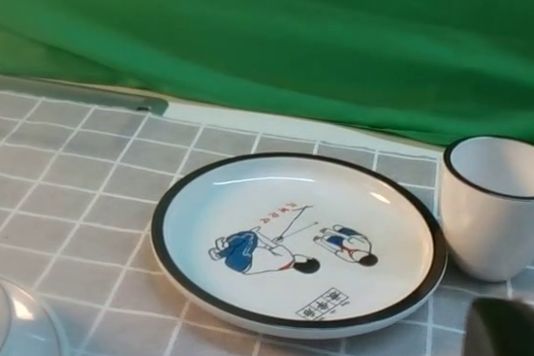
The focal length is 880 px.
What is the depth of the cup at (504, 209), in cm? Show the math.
Physical size ~ 9.2 cm
Opposite edges: (497, 280), (511, 139)
Size in the image = sqrt((511 - 497)**2 + (280 - 139)**2) = 142 px
Depth = focal length * physical size / size in the image = 880 * 9.2 / 142 = 57.0 cm
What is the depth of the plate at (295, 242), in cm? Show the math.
Physical size ~ 18.7 cm
Opposite edges: (153, 238), (446, 254)
Size in the image = sqrt((446 - 153)**2 + (254 - 238)**2) = 293 px
Depth = focal length * physical size / size in the image = 880 * 18.7 / 293 = 56.2 cm
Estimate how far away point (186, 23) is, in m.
0.749
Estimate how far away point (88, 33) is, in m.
0.773
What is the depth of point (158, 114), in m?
0.745
